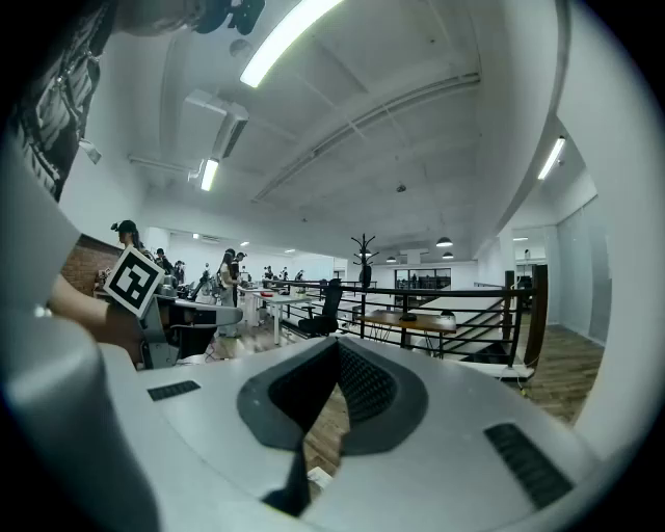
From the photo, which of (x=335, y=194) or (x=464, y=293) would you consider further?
(x=335, y=194)

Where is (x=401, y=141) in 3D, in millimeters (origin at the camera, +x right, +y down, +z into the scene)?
(1193, -2206, 2381)

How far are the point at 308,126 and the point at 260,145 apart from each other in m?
1.00

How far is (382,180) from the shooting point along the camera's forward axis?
353.6 cm

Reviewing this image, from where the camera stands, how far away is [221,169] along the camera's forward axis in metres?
2.76

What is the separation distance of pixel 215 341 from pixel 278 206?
4200 mm

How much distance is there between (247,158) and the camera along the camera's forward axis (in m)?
2.61

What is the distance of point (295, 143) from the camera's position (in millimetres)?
2395

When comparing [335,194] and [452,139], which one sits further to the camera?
[335,194]

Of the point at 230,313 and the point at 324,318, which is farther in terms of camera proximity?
the point at 324,318

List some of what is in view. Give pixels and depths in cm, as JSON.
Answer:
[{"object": "railing", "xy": [446, 294], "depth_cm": 166.0}]

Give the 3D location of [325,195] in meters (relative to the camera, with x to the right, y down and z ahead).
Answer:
(-0.338, -1.889, 4.375)

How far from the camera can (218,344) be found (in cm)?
201.6

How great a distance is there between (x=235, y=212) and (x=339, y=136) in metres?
3.66

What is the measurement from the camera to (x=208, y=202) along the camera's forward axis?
3.43 m

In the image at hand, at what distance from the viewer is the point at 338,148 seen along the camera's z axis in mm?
2654

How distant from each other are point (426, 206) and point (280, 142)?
4.28 m

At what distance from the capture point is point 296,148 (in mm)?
2480
